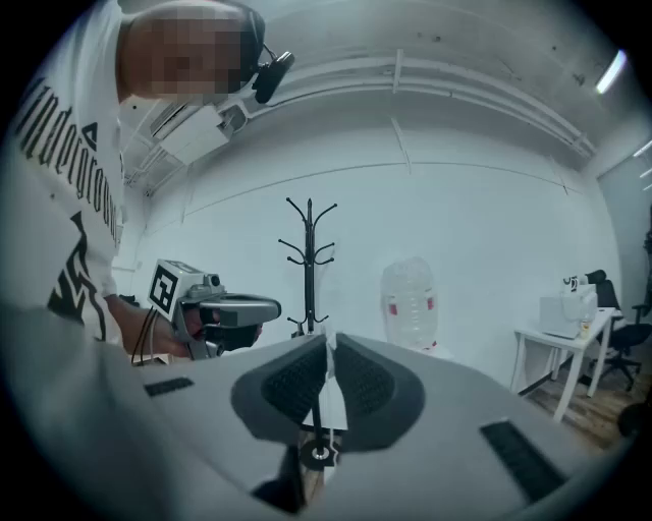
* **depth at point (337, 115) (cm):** 128
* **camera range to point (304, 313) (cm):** 102
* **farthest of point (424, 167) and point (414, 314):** point (424, 167)
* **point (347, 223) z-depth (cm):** 106
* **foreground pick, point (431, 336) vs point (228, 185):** point (431, 336)
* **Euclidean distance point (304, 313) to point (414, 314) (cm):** 69
